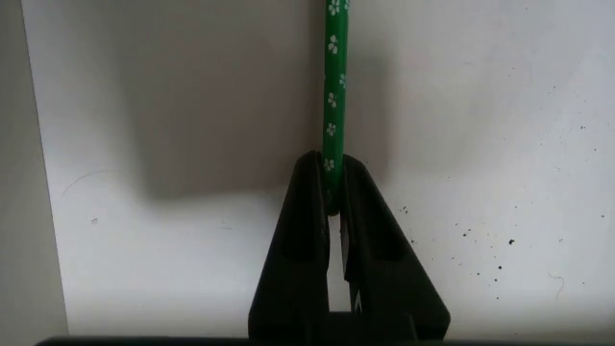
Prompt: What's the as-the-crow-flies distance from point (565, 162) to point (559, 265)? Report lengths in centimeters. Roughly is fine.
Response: about 6cm

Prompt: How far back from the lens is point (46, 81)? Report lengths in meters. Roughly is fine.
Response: about 0.11m

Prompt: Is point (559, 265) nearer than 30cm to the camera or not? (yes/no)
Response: yes

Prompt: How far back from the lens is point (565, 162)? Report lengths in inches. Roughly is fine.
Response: about 5in

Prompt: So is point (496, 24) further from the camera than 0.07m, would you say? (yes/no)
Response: yes

